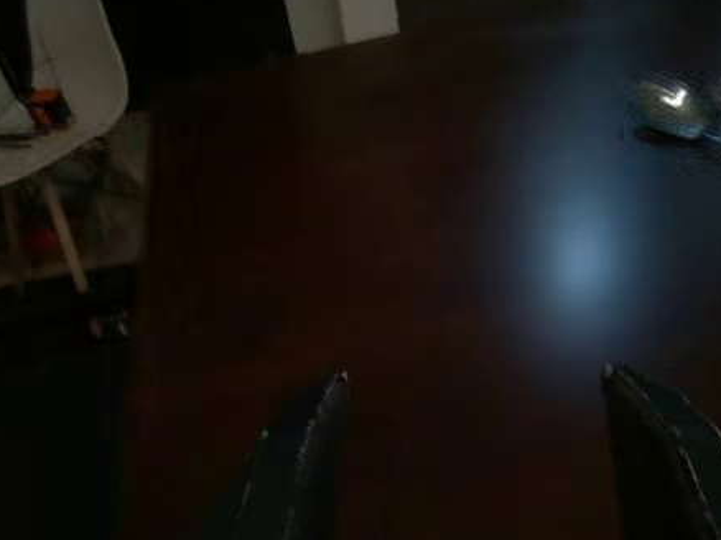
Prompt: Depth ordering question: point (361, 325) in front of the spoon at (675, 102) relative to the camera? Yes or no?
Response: Yes.

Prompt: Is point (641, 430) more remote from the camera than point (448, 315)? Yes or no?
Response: No.

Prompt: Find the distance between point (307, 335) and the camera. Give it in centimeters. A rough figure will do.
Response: 34 centimeters.

